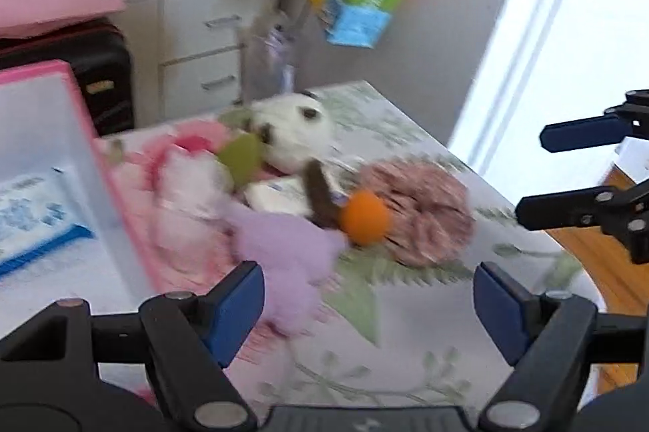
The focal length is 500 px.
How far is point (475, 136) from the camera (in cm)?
100.2
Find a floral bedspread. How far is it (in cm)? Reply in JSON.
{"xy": [397, 334], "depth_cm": 36.2}
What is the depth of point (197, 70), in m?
1.26
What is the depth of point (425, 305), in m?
0.39
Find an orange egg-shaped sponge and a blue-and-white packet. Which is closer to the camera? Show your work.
Orange egg-shaped sponge: at (363, 217), depth ~ 40.6 cm
Blue-and-white packet: at (8, 229), depth ~ 30.8 cm
Comparison: 30.8 < 40.6
Answer: blue-and-white packet
